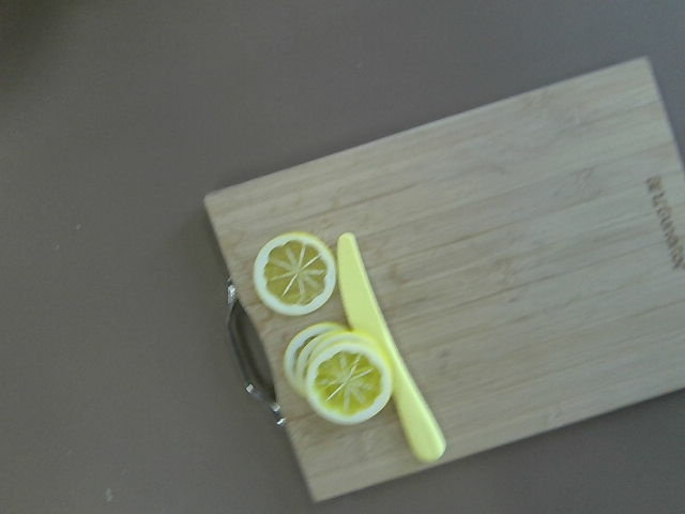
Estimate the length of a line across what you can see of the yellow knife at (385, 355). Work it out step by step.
True span: about 16.6 cm
Endpoints: (337, 247), (432, 460)
Span in pixels = sqrt((432 - 337)^2 + (460 - 247)^2) = 233 px
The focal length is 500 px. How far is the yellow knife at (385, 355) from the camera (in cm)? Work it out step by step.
Distance = focal length * true span / span in pixels = 500 * 16.6 / 233 = 35.6 cm
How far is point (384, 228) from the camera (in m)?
0.353
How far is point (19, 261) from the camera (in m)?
0.372
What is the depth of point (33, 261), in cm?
37.2
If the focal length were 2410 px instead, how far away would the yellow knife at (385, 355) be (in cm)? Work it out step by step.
Distance = focal length * true span / span in pixels = 2410 * 16.6 / 233 = 171.7 cm
